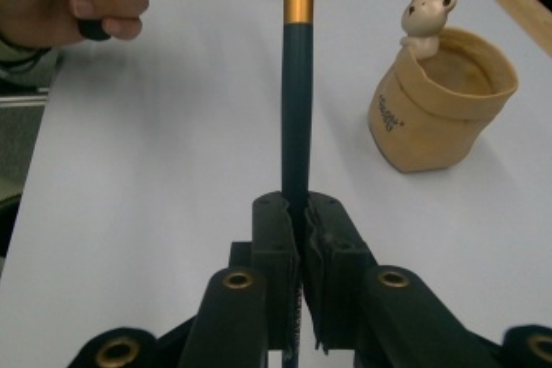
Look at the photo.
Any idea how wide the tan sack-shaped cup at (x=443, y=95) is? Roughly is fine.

approx. 3 in

